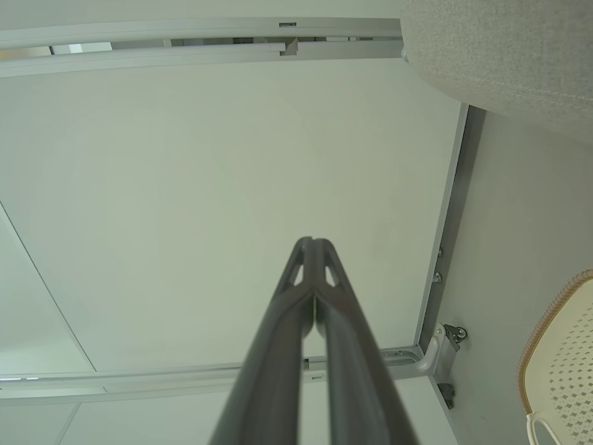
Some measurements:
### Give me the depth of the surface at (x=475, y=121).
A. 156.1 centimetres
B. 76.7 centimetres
B

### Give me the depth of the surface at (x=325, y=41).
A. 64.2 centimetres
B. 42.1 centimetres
A

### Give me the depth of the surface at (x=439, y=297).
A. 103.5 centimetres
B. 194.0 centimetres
A

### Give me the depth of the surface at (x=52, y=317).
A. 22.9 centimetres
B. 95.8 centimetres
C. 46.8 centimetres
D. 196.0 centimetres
B

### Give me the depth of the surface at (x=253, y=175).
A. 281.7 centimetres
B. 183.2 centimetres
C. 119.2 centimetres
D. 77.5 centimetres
D

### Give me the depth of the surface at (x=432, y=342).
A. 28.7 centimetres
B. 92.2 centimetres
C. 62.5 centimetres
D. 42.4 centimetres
B

